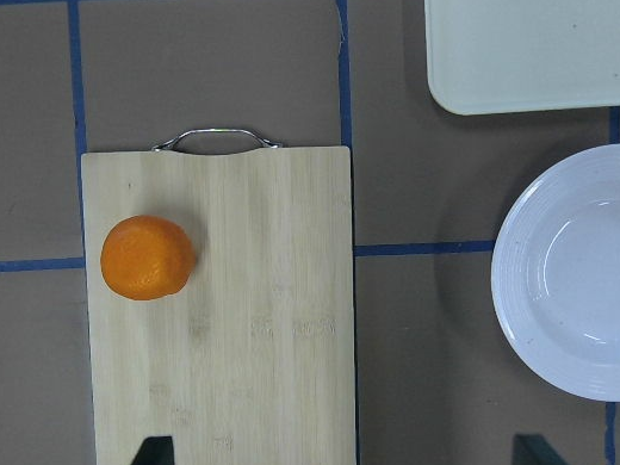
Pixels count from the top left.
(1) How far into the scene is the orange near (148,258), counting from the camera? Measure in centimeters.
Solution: It's about 44 cm away.
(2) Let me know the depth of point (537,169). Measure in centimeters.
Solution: Looks like 51 cm.
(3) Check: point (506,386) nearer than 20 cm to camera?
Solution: no
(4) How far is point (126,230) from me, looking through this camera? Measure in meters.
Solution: Point (126,230) sits about 0.44 m away.
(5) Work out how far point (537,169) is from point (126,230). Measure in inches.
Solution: My estimate is 14 in.
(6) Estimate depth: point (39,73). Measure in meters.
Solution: Around 0.50 m.
